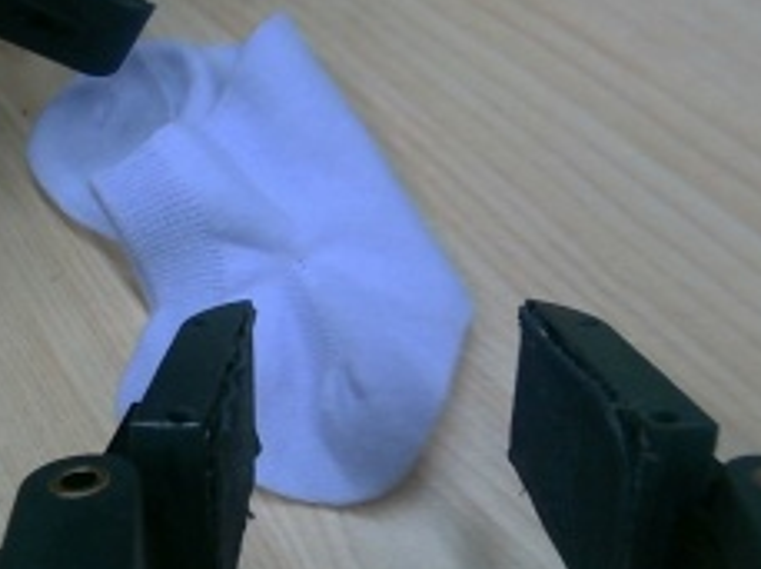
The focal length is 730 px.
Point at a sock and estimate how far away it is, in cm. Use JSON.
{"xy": [204, 154], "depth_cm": 18.1}
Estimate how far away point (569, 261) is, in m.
0.173
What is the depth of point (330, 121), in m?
0.197
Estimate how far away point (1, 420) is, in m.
0.163
